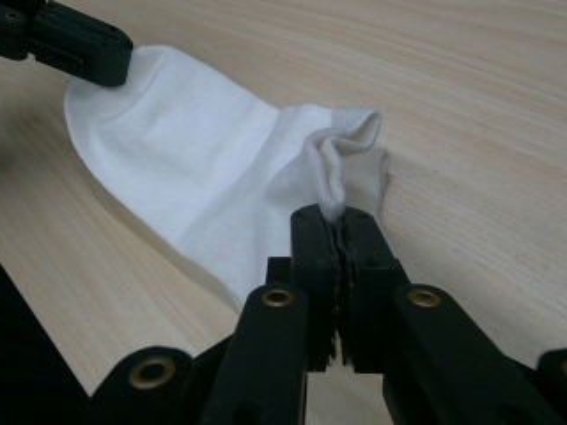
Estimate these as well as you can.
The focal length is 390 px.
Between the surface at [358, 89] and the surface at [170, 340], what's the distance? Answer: About 6 inches.
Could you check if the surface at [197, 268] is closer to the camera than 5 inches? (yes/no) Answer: No.
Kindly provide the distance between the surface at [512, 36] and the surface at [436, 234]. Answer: About 4 inches.
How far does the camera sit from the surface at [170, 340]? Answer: About 6 inches.
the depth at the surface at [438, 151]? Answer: About 7 inches.
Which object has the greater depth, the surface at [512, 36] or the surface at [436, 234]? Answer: The surface at [512, 36].
